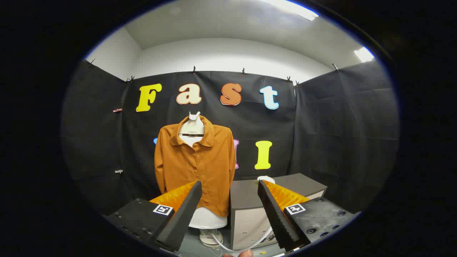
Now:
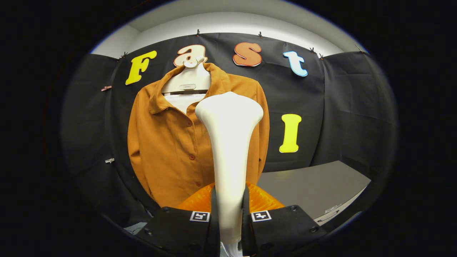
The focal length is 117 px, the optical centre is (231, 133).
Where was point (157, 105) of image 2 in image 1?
[177, 142]
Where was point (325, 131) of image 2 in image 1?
[295, 151]
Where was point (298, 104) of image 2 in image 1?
[269, 132]
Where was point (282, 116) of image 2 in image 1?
[256, 143]
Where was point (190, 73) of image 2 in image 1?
[192, 123]
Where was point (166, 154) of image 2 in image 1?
[180, 167]
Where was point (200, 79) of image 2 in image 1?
[198, 127]
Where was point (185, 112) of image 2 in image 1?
[191, 146]
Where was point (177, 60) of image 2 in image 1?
[179, 97]
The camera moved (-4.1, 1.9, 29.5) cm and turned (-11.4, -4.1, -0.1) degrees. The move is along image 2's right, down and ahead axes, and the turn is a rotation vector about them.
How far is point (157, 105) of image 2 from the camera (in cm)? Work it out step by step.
Match in image 1: (177, 142)
Lens distortion: too large to triangulate
Estimated depth ≈ 23.6 cm
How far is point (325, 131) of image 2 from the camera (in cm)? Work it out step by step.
Match in image 1: (295, 151)
Lens distortion: too large to triangulate
Estimated depth ≈ 71.8 cm
